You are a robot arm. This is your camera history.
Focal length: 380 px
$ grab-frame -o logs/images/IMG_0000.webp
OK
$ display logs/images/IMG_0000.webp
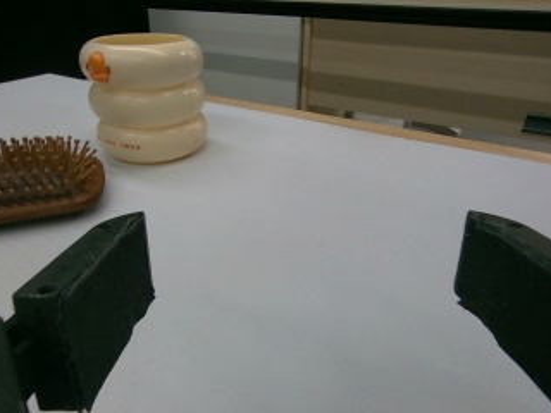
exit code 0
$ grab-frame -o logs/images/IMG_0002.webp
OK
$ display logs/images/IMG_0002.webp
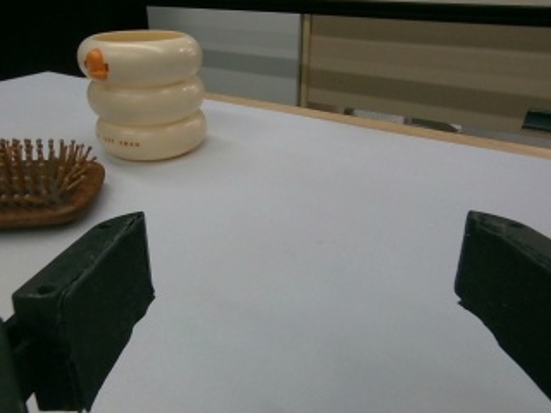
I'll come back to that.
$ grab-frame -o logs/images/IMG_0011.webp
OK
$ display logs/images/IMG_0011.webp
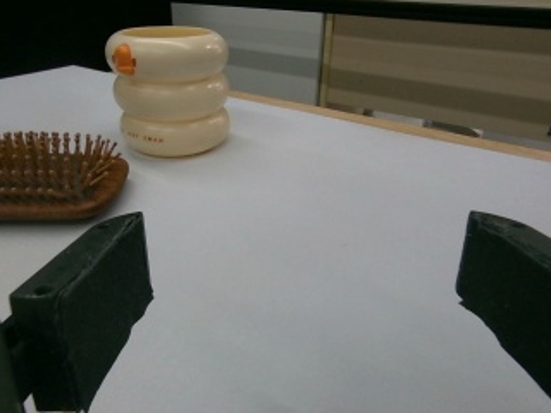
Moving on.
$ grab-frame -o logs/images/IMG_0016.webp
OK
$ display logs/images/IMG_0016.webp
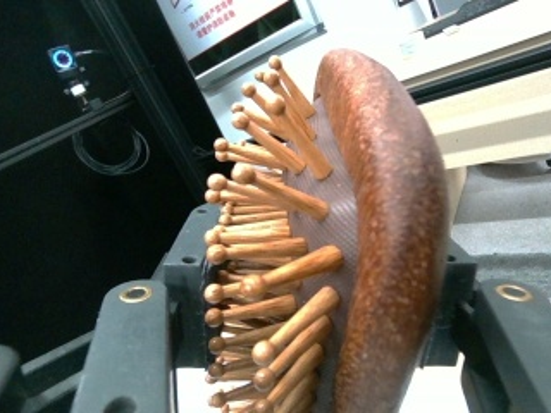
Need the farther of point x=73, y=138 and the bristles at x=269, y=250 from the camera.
point x=73, y=138
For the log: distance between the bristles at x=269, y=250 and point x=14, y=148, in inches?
51.4
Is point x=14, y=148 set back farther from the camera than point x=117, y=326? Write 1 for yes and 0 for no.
1
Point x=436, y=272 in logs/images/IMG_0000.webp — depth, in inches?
8.5
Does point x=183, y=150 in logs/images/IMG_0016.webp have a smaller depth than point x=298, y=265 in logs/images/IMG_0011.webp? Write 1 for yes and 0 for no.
0
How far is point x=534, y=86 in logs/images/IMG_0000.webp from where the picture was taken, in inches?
46.4
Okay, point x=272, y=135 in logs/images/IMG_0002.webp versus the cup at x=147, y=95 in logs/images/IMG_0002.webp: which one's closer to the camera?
cup at x=147, y=95 in logs/images/IMG_0002.webp
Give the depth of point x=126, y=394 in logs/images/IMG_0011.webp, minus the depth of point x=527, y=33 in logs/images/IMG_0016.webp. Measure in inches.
-29.0
